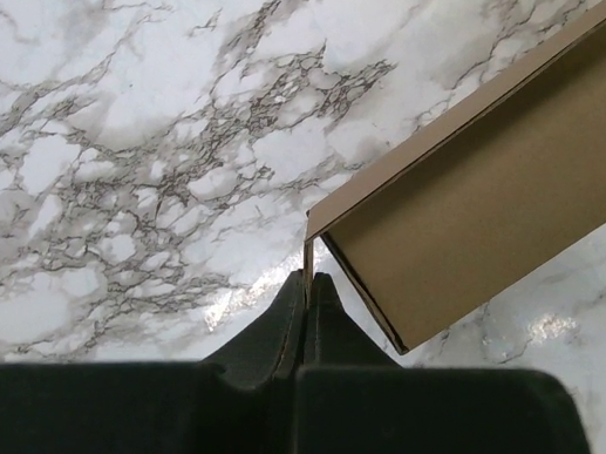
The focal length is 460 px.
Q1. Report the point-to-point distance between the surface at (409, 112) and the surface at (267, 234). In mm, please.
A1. Straight line: 141 mm.

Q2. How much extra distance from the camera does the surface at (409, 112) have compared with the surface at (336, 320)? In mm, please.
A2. Roughly 239 mm farther from the camera.

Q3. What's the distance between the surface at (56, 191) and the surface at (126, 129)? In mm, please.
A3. Around 78 mm.

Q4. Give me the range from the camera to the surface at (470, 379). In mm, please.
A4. Maybe 32 mm.

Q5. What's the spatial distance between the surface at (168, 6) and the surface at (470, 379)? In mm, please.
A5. About 414 mm, straight-line.

